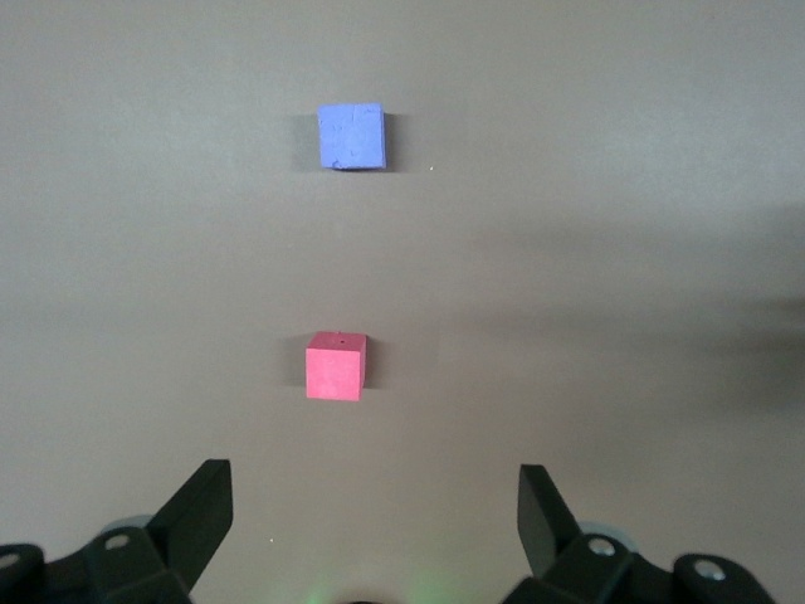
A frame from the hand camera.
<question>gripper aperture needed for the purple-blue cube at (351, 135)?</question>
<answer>Best guess: 6.5 cm.</answer>
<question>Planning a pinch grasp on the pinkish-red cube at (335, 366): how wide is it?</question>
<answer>Close to 6.5 cm.</answer>
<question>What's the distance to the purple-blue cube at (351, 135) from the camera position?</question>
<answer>Roughly 47.6 cm.</answer>
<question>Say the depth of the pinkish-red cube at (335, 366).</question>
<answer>Around 53.6 cm.</answer>
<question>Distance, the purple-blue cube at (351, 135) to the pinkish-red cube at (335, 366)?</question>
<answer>24.2 cm or so.</answer>
